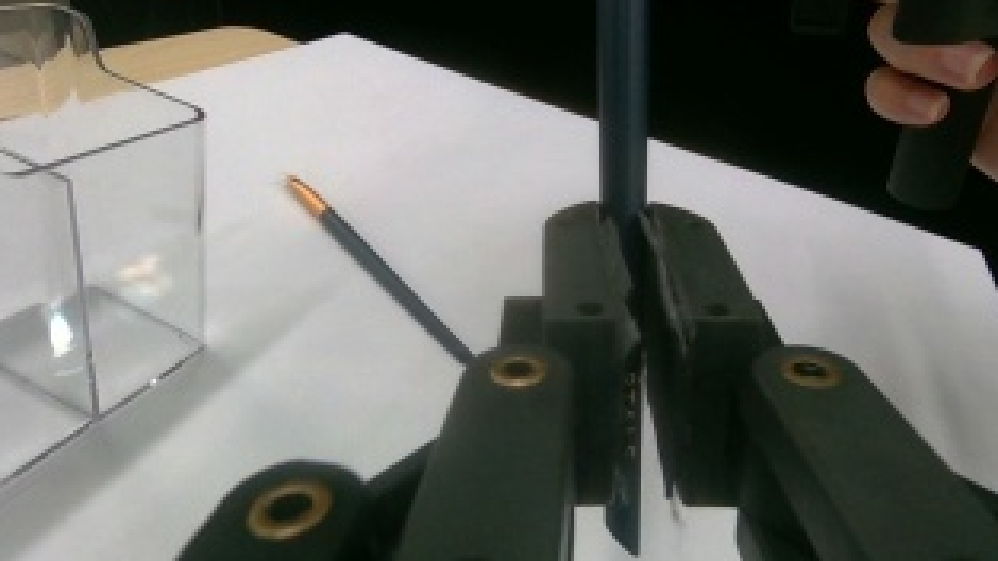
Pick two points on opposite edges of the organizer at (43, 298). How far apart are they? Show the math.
Real size ≈ 12.5 cm
Opposite edges: (43, 7), (43, 457)
Apparent size = 457 - 7 = 450 px
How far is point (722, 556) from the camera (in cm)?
20.7
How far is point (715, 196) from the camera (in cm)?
44.0
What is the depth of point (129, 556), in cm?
16.9
